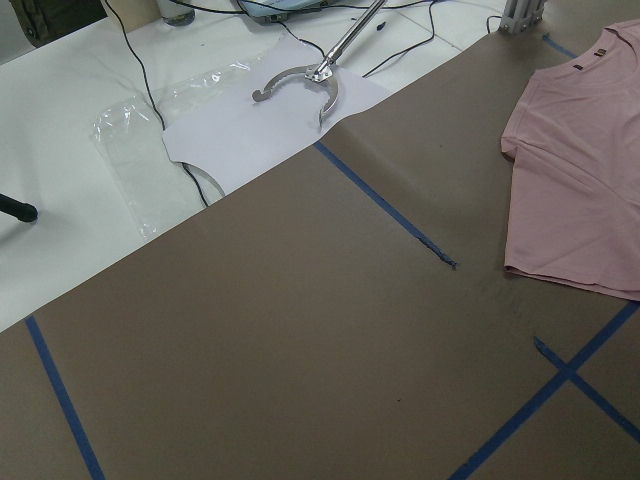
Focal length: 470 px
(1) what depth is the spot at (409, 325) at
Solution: 479 mm
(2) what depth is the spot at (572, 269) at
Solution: 501 mm
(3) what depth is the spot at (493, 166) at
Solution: 586 mm
